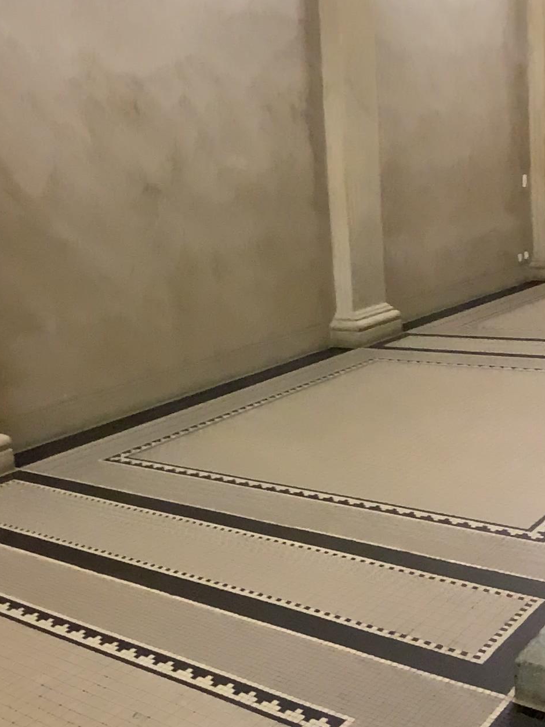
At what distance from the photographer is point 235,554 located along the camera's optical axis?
365cm

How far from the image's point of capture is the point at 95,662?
9.35ft

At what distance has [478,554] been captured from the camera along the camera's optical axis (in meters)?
3.47

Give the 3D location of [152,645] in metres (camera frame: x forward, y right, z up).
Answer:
(2.95, -0.38, -0.89)

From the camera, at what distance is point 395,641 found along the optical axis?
9.46ft

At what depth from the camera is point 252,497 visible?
14.0ft

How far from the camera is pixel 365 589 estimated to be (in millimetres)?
3270

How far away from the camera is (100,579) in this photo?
3477mm

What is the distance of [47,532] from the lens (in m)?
3.99

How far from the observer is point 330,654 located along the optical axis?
9.31 feet
